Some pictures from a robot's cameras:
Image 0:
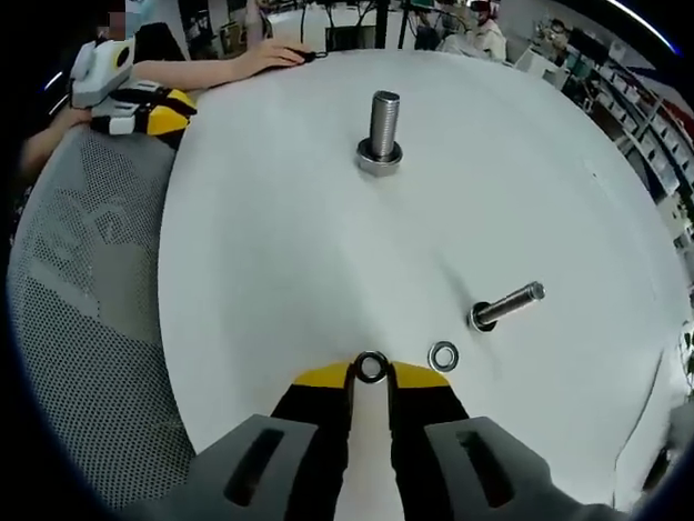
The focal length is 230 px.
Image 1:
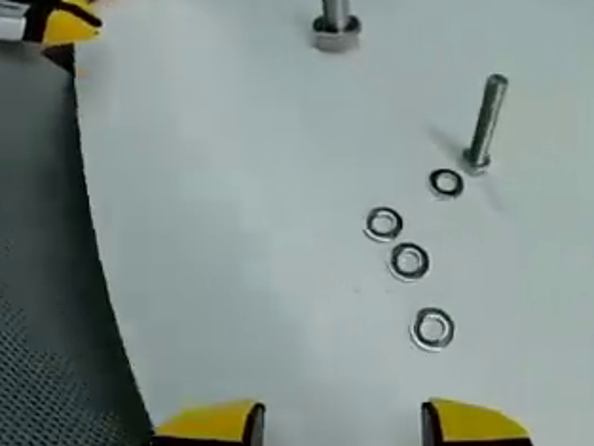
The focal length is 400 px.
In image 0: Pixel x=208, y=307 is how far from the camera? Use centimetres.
14.0 centimetres
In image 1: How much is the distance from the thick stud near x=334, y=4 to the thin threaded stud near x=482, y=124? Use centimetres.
14.7 centimetres
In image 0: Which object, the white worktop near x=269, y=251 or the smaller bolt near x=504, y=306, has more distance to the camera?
The white worktop
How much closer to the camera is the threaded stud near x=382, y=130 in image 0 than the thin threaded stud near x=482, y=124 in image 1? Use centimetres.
3.1 centimetres
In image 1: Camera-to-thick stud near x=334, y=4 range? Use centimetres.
25.6 centimetres
